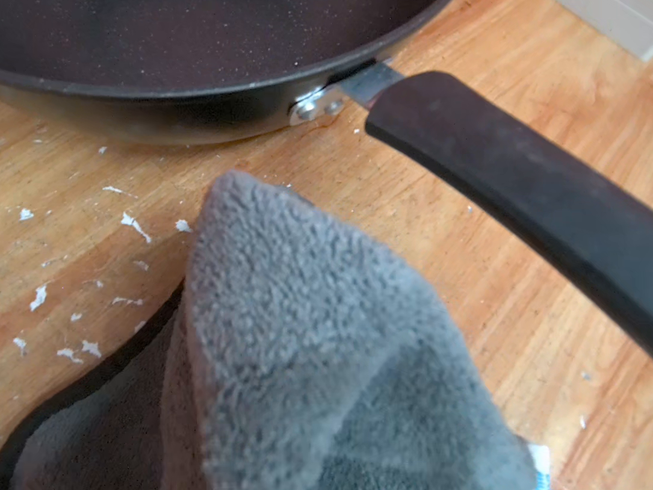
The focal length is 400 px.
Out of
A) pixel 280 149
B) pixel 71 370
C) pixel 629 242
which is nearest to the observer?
pixel 629 242

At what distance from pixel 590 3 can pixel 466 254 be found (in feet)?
0.744

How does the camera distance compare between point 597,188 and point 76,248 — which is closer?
point 597,188

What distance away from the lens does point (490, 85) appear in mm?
282

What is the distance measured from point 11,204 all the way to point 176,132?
0.356 ft

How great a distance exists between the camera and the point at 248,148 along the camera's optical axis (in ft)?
0.736

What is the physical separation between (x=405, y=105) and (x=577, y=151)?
0.595 feet

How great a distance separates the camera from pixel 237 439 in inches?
2.63

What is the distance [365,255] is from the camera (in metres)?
0.080

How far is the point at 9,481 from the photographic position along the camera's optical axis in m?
0.130

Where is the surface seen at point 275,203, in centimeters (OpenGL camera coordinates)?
(-1.1, 0.8, -8.2)

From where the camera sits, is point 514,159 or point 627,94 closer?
point 514,159

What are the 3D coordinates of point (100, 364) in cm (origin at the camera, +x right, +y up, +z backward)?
(-9.4, -4.6, -15.5)

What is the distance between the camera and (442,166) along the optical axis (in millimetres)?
125

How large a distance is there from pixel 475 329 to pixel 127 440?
157mm

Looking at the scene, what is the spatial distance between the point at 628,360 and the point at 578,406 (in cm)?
3.6

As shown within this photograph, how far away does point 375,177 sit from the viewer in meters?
0.232

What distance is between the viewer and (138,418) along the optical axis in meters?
0.147

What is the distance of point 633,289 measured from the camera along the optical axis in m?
0.105

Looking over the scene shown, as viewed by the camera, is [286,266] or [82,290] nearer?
[286,266]

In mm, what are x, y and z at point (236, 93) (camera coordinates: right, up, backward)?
(-31, 48, -131)

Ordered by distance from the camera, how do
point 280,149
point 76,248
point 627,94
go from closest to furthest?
point 76,248 → point 280,149 → point 627,94

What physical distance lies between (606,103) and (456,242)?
0.156 metres
